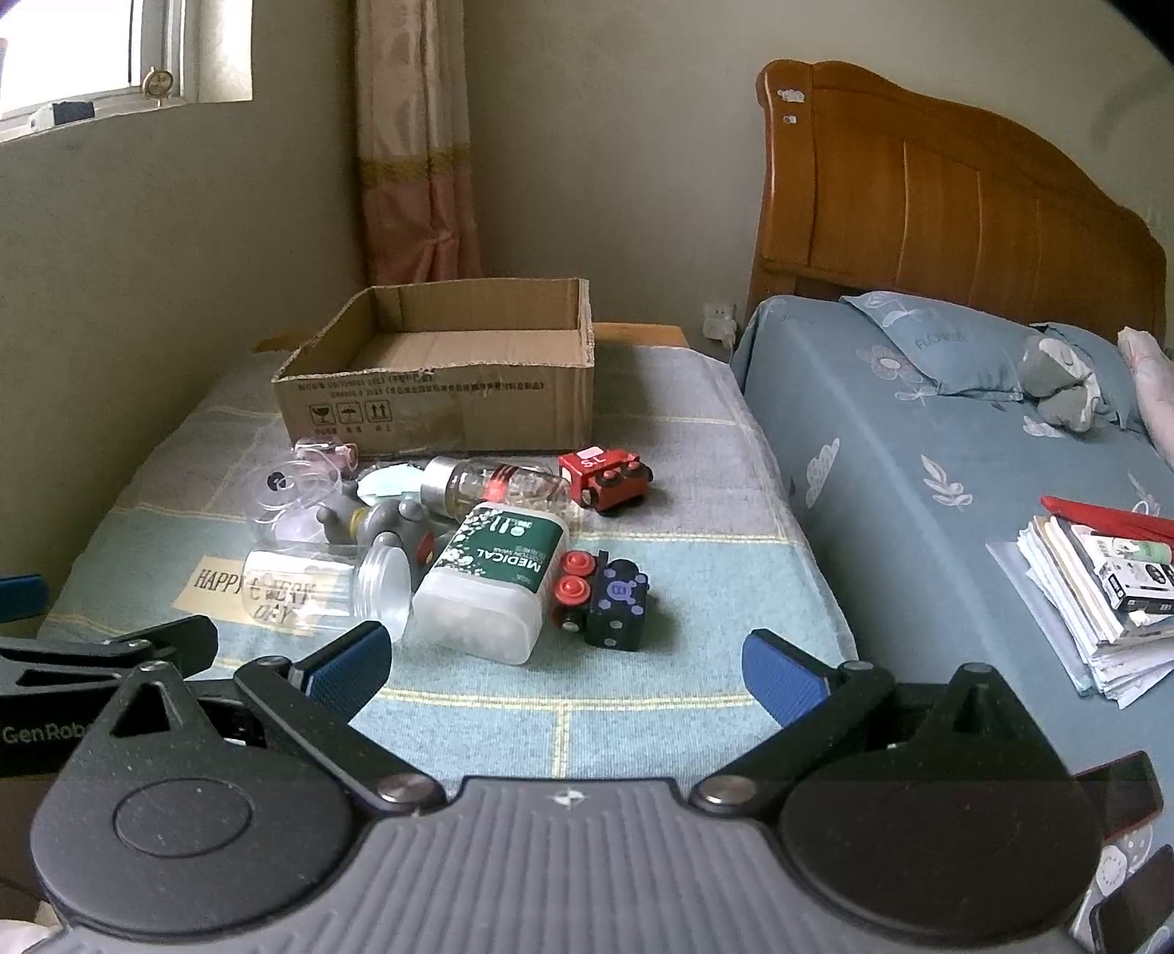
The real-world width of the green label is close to 5.5 cm.
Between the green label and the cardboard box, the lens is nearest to the green label.
